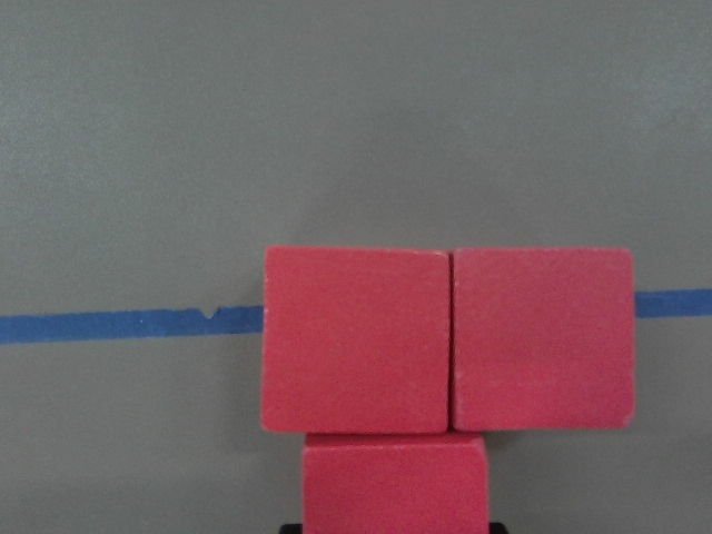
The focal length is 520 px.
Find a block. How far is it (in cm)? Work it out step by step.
Pixel: (545, 316)
Endpoints: (454, 339), (633, 339)
Apparent size = 633 − 454 = 179 px
Physical size ≈ 5.0 cm
Depth = focal length × physical size ÷ apparent size = 520 × 5.0 ÷ 179 = 14.5 cm
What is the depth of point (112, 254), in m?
0.187
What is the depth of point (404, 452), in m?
0.137
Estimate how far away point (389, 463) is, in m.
0.137
